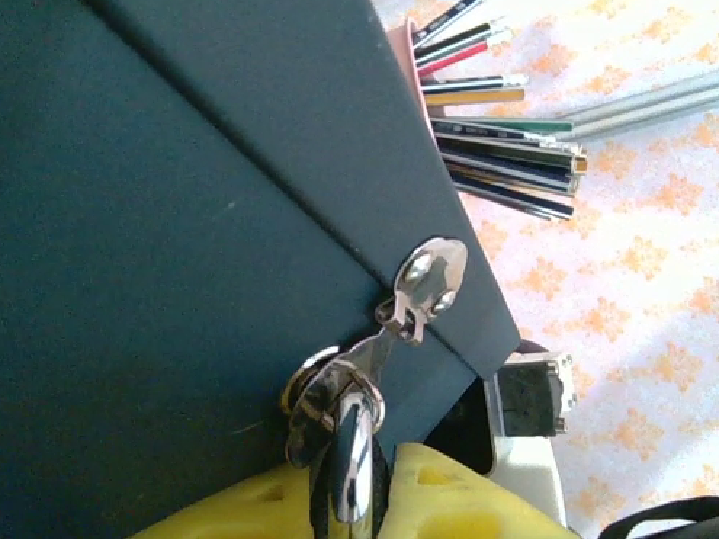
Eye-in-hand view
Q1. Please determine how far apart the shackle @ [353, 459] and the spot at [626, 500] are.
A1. 0.714 m

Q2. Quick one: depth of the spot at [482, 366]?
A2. 0.154 m

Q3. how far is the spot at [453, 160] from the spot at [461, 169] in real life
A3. 0.008 m

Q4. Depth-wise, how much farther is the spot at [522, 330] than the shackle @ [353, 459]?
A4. 0.690 m

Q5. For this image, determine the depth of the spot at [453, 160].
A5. 0.290 m

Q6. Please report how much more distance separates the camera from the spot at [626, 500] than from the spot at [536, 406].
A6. 0.489 m

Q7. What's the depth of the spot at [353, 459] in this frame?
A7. 0.072 m

